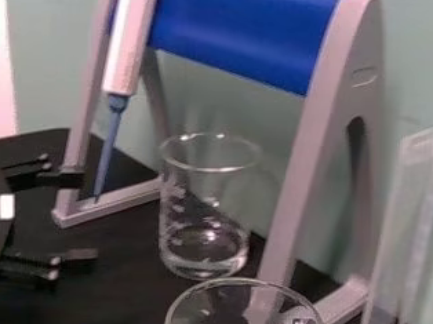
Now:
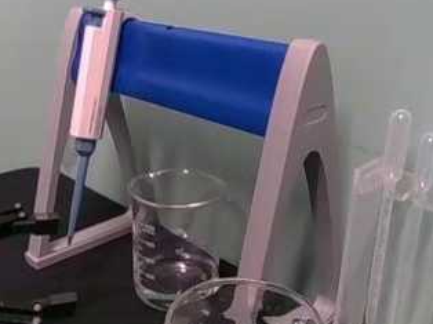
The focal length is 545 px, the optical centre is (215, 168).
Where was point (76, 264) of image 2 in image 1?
[102, 224]
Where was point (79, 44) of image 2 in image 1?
out of view
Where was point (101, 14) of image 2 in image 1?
out of view
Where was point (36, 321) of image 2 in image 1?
[53, 275]
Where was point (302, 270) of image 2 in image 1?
[337, 247]
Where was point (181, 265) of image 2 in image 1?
[209, 233]
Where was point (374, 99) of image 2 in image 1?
[429, 66]
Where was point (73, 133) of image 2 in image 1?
[106, 87]
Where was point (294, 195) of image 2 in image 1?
[333, 167]
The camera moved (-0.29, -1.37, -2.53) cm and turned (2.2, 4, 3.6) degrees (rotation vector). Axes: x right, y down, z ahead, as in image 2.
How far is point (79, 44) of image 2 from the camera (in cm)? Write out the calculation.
Match in image 1: out of view, so can't triangulate
Depth ≈ 53.1 cm
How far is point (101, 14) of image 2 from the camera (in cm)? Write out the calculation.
Match in image 1: out of view, so can't triangulate
Depth ≈ 48.8 cm
